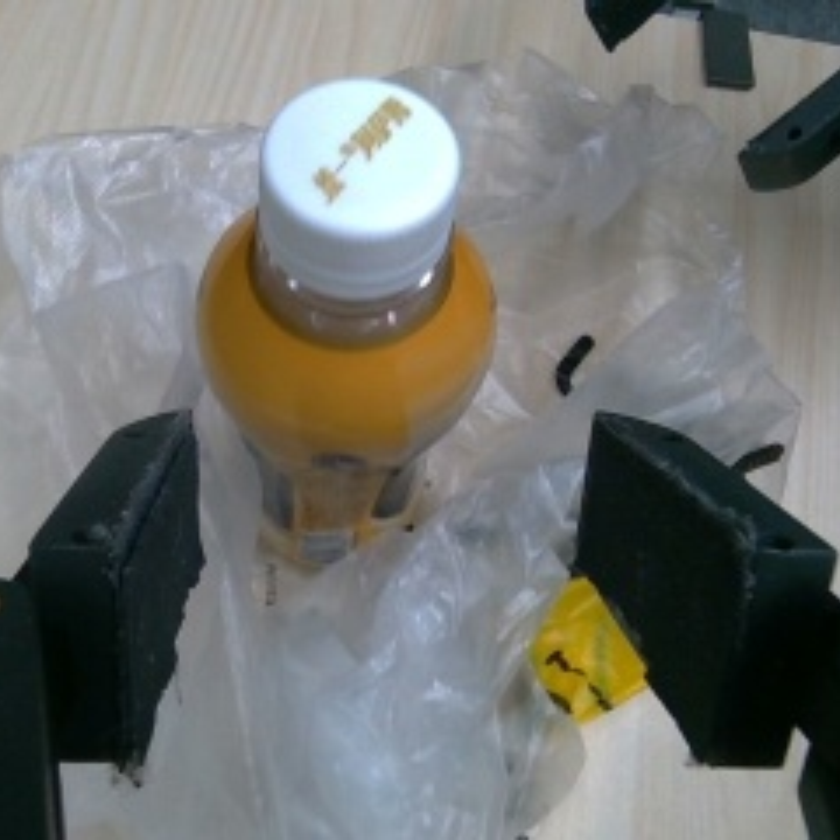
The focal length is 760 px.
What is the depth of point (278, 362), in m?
0.133
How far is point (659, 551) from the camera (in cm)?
8.4
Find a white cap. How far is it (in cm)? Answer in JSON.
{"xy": [358, 162], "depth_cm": 10.9}
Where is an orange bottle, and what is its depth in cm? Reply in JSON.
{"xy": [348, 295], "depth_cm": 11.9}
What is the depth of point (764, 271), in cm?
30.1
